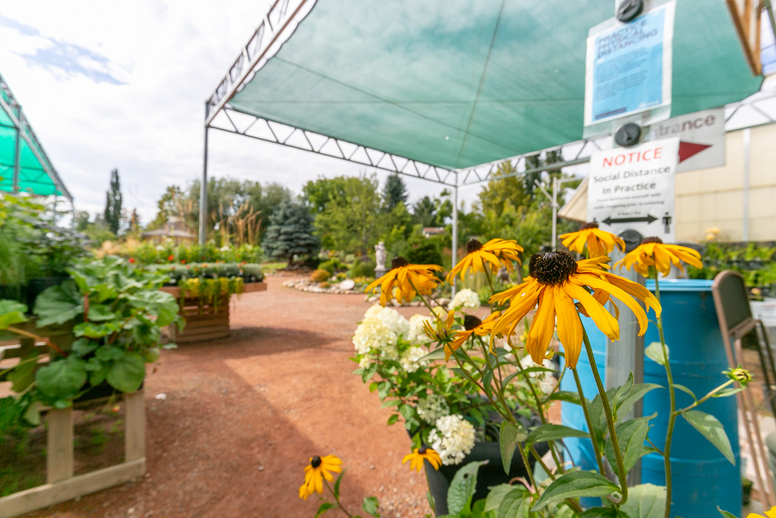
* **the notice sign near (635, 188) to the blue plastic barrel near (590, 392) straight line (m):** 0.753
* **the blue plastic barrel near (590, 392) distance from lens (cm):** 143.4
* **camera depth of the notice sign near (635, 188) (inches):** 45.9
